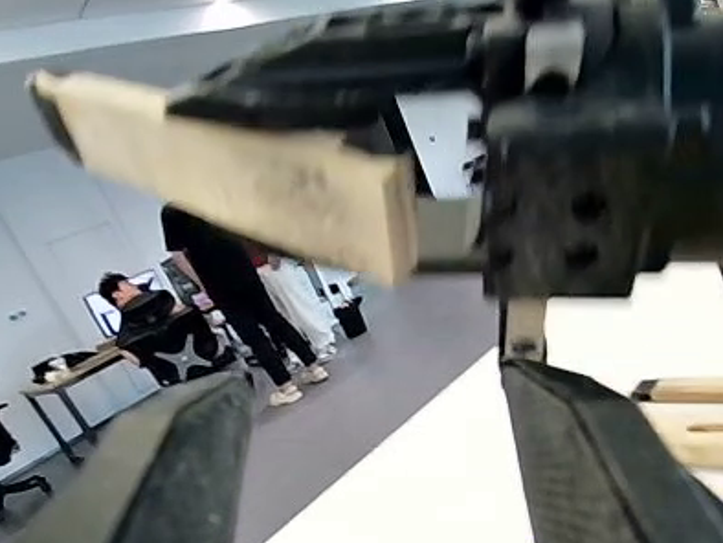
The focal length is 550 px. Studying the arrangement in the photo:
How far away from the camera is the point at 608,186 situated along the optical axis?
0.346 ft

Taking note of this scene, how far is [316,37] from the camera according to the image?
0.375 ft

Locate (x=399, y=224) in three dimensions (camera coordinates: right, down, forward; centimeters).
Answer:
(0.7, -0.9, 10.8)

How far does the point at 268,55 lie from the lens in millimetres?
116

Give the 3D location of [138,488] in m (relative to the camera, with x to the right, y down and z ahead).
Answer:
(-0.025, 0.024, 0.058)

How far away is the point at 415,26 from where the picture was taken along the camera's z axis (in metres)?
0.114

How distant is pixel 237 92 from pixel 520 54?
0.053m

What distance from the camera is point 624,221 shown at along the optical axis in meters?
0.109

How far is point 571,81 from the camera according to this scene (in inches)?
4.20

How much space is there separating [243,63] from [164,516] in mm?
90

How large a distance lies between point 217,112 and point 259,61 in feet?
0.042

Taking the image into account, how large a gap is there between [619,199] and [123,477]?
0.311ft

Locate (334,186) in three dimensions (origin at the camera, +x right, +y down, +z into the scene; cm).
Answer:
(-0.5, -1.6, 11.0)

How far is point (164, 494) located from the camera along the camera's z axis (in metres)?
0.062

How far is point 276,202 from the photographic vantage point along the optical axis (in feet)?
0.389

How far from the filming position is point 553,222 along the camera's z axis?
0.109 metres
